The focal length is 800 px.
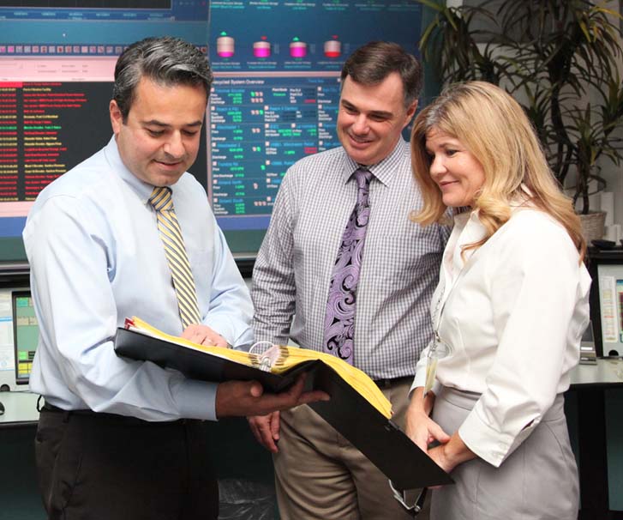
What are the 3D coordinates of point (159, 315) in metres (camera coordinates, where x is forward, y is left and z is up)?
(1.67, 0.32, -0.12)

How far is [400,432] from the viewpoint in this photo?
4.52ft

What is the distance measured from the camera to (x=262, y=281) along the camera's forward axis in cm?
241

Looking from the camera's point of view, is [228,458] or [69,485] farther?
[228,458]

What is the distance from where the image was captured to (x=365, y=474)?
2.25 meters

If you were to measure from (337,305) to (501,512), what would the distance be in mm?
783

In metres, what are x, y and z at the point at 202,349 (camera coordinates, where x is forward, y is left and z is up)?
(1.33, 0.18, -0.15)

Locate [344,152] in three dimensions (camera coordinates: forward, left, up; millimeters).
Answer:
(2379, -100, 321)

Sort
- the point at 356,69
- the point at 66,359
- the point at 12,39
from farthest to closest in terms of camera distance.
the point at 12,39
the point at 356,69
the point at 66,359

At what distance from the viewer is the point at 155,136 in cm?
162

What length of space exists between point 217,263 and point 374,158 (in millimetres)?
586

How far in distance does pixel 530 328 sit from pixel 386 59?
0.97 meters

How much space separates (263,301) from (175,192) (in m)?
0.61

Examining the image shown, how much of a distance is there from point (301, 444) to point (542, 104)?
176cm

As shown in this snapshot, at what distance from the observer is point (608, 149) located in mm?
3148

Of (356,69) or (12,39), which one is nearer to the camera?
(356,69)

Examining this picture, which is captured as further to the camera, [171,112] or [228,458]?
[228,458]

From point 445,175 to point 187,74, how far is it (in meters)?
0.61

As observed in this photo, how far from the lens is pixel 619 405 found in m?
3.49

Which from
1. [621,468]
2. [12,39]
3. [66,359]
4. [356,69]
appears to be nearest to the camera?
[66,359]

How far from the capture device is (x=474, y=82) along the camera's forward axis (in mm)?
1794

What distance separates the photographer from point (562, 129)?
318 cm

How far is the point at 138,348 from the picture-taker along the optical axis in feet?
4.62
